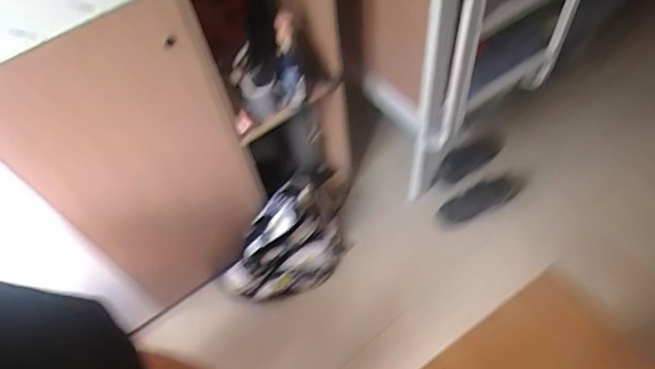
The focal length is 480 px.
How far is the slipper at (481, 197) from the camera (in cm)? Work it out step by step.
Edges: (436, 221), (524, 176)
True span across the line of sight ≈ 34.9 cm
Span in the image = sqrt((524 - 436)^2 + (221 - 176)^2) = 99 px
Depth = focal length * true span / span in the image = 480 * 34.9 / 99 = 169.2 cm
